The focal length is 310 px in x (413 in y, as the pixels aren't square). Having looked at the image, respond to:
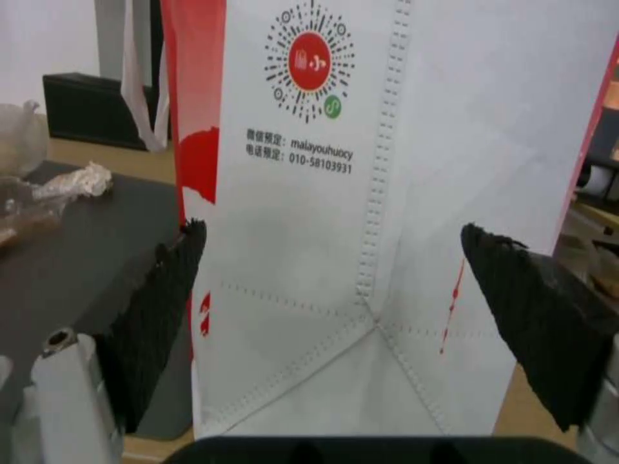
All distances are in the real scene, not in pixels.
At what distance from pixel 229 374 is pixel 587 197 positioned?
1268 millimetres

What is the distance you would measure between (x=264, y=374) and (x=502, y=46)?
0.619 feet

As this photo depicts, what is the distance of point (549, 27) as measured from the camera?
154mm

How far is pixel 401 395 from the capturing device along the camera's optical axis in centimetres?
19.5

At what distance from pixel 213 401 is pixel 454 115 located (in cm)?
19.4

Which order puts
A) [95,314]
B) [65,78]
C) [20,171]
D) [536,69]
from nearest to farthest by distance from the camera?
1. [95,314]
2. [536,69]
3. [20,171]
4. [65,78]

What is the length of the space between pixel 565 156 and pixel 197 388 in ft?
0.796

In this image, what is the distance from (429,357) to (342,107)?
0.397 feet

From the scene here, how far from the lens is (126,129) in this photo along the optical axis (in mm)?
676

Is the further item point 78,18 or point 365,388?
point 78,18

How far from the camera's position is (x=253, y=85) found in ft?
0.541

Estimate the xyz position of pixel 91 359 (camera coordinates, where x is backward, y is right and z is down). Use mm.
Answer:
(-69, -49, 21)

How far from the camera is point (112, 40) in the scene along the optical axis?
32.43 inches

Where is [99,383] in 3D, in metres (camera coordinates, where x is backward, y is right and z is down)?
(-0.071, -0.048, 0.026)

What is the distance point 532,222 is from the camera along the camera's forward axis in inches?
6.89

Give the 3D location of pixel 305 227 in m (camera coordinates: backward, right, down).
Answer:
(-0.177, -0.003, -0.002)

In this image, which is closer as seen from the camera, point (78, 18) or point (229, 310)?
point (229, 310)

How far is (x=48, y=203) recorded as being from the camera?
0.417m

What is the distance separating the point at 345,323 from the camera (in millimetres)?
186

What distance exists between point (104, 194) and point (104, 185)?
0.047 ft

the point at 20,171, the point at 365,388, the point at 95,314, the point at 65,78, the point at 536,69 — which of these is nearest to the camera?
the point at 95,314

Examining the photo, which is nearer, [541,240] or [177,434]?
[541,240]

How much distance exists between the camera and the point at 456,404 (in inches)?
7.80
